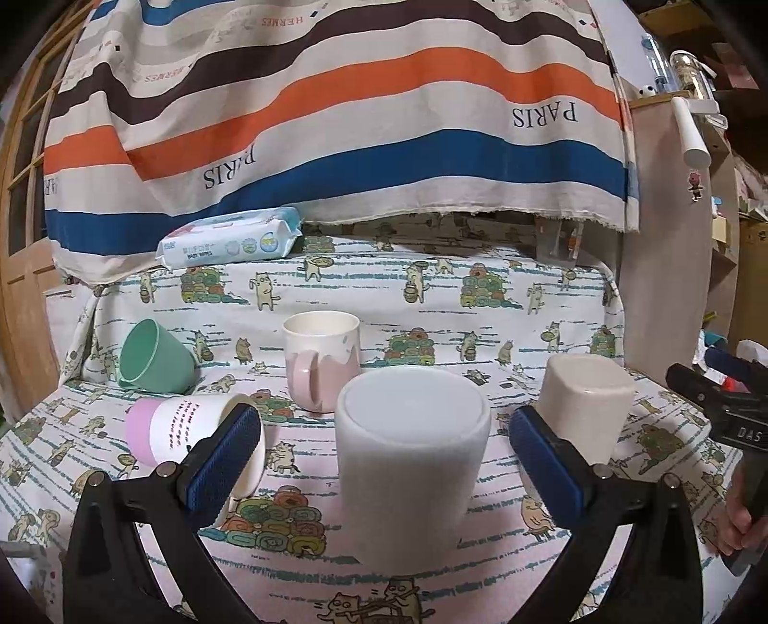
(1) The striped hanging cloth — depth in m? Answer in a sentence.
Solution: In camera coordinates, the striped hanging cloth has a depth of 0.347 meters.
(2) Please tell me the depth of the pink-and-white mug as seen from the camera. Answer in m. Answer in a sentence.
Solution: Measured from the camera, the pink-and-white mug is 0.276 meters away.
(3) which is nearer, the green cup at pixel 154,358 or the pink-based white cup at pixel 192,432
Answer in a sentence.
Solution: Looking at the green cup at pixel 154,358 and the pink-based white cup at pixel 192,432, what sits nearer the lens is the pink-based white cup.
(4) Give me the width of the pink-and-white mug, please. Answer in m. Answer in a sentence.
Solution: The true width of the pink-and-white mug is 0.077 meters.
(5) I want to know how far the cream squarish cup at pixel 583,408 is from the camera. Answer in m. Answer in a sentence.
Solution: Looking through the camera, the cream squarish cup at pixel 583,408 is about 0.149 meters away.
